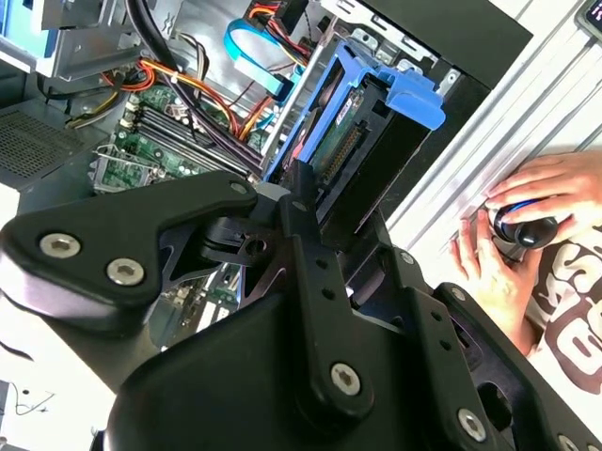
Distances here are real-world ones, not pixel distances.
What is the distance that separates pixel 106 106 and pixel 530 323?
68.1 cm

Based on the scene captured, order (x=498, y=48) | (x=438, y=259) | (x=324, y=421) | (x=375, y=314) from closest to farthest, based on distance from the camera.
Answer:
(x=324, y=421)
(x=375, y=314)
(x=498, y=48)
(x=438, y=259)

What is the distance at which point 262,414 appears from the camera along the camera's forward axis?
0.06m

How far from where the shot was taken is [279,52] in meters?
0.38

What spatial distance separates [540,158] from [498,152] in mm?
45

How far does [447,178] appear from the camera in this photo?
0.44m

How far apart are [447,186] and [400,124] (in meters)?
0.36

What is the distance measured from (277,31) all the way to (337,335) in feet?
0.82

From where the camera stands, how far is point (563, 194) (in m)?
0.39

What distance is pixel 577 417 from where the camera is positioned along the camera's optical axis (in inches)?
3.38

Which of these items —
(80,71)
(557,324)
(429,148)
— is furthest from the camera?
(557,324)

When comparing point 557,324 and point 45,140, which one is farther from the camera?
point 557,324

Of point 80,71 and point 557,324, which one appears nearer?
point 80,71

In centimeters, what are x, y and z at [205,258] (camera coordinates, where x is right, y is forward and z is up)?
(-2.7, 10.6, -1.0)

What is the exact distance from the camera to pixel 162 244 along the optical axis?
0.291 feet

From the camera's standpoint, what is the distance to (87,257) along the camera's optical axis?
6.6 centimetres

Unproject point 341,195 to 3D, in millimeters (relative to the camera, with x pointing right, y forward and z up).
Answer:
(15, 132, 10)

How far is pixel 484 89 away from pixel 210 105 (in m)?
0.28

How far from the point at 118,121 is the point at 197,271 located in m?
0.38

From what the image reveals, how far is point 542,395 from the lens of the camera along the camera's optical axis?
0.286 feet

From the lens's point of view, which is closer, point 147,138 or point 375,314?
point 375,314

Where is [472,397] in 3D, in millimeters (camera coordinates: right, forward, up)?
(34, 74, -35)

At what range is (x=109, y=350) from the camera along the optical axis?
0.07 metres
